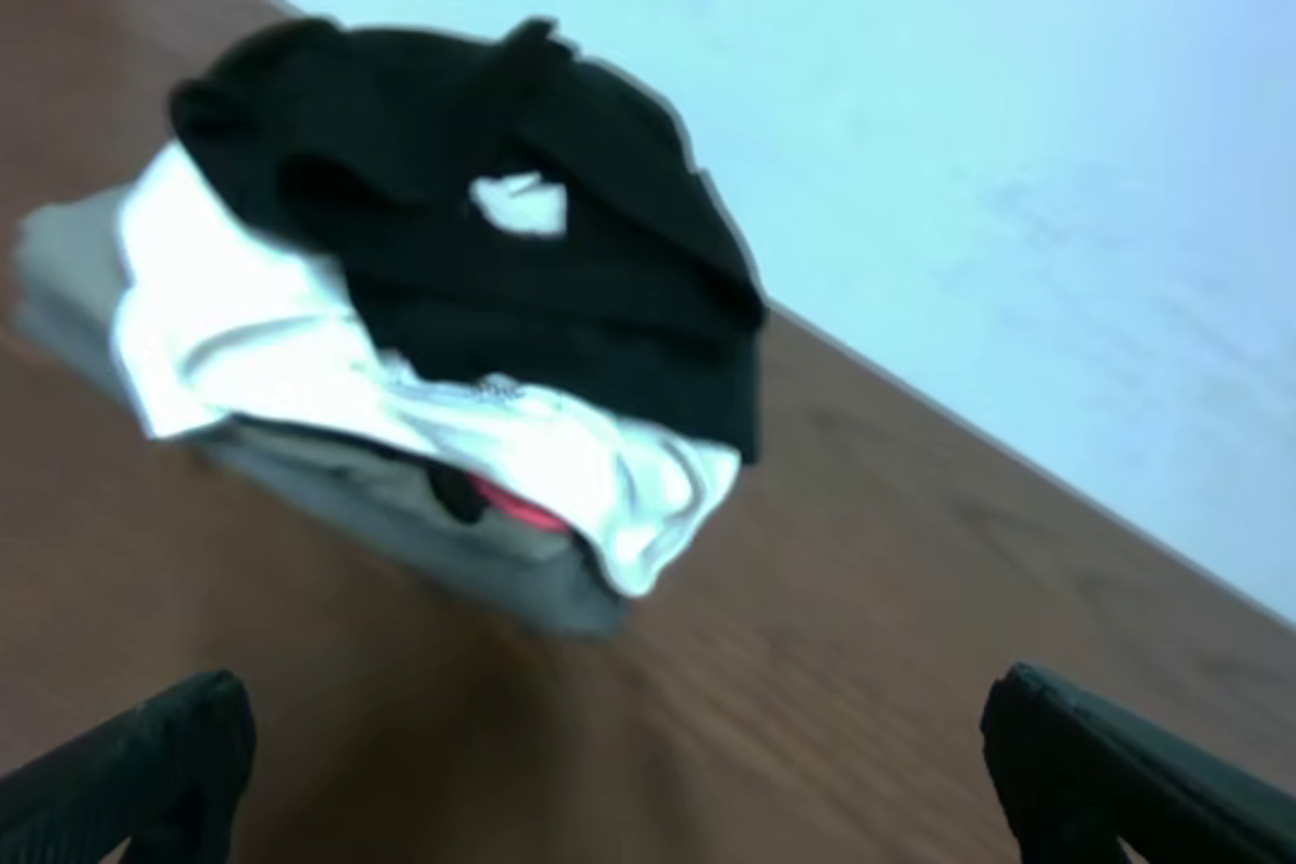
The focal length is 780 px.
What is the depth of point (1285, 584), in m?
0.574
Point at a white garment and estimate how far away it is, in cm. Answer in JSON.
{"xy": [241, 339], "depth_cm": 24.3}
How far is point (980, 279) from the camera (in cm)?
51.9
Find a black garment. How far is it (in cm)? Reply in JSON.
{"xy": [342, 128], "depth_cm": 23.2}
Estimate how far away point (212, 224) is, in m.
0.243
